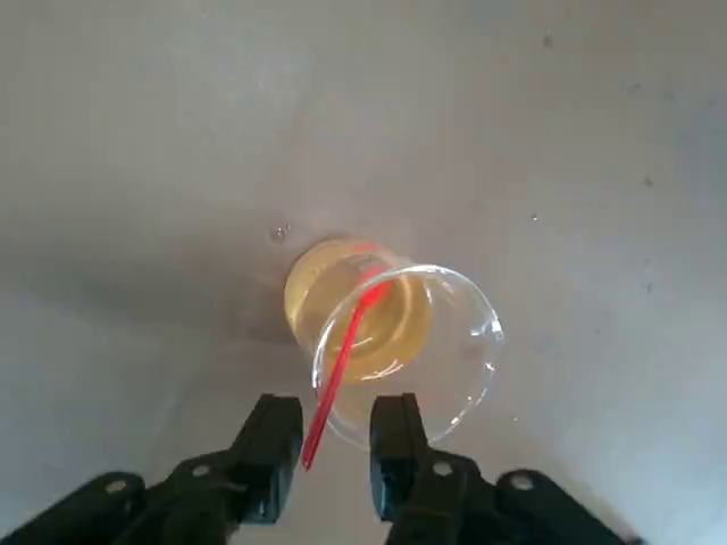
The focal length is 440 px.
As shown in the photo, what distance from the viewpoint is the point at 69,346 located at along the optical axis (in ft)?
0.715

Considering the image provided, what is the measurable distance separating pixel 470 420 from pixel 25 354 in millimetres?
266

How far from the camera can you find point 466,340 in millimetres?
198

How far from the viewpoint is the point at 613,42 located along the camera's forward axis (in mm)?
273

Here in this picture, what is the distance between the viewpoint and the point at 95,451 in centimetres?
23.4

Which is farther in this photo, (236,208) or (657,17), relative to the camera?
(657,17)

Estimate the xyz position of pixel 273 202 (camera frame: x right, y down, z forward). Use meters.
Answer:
(-0.049, -0.039, 0.232)

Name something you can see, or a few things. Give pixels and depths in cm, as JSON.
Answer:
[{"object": "measuring cup", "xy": [392, 345], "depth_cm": 24.3}]

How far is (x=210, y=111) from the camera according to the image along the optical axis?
0.698 feet

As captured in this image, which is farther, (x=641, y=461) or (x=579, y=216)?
(x=641, y=461)

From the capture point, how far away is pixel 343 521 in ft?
0.971

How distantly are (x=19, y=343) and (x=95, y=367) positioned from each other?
35mm

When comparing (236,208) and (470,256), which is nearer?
(236,208)

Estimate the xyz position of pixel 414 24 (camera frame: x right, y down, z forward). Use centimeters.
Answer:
(2.5, -13.5, 23.2)

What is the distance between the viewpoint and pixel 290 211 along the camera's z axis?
23.6cm

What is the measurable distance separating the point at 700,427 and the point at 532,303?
0.239 meters

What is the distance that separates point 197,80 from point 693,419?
467 mm

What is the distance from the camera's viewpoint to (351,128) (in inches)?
9.27
